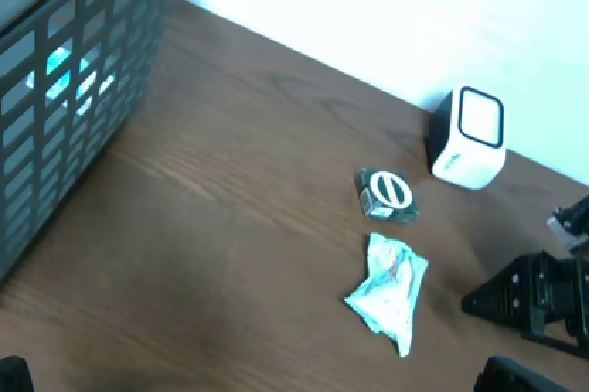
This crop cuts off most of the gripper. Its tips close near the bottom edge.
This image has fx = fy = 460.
Measured at the fingertips, my distance to the crinkled turquoise plastic packet seen at x=381, y=300 is 37.3 cm.
